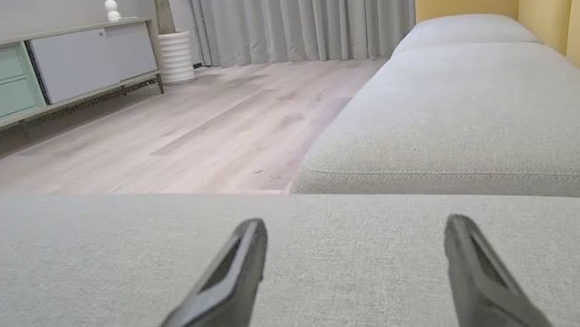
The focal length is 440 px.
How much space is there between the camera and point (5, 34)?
8.415ft

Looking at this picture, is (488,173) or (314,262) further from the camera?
(488,173)

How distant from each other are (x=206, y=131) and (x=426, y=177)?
169.0cm

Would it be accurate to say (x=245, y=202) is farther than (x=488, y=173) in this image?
No

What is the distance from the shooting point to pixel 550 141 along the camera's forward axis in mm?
583

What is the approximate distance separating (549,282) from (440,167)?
334mm

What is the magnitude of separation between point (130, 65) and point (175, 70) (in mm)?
537

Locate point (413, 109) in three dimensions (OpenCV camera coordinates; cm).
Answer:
(21.5, -9.4, 75.8)

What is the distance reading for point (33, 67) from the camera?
7.576 ft

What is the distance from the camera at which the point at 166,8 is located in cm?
338.4

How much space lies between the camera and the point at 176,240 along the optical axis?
40.8cm

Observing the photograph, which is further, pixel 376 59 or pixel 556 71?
pixel 376 59

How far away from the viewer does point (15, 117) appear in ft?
7.29

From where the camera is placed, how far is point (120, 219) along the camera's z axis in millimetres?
474

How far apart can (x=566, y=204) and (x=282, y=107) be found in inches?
82.99

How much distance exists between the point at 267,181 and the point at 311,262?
3.833 ft

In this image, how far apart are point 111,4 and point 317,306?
3177 millimetres

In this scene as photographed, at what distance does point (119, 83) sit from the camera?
9.221 ft

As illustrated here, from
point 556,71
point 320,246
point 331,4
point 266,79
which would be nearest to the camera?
point 320,246

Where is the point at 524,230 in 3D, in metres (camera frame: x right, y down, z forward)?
(0.195, 0.055, 0.342)

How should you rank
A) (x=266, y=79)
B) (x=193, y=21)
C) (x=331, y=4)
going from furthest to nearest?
(x=193, y=21) → (x=331, y=4) → (x=266, y=79)

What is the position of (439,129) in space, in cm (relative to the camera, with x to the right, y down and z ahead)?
(23.1, -5.3, 66.3)

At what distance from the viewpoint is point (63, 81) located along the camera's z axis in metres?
2.45
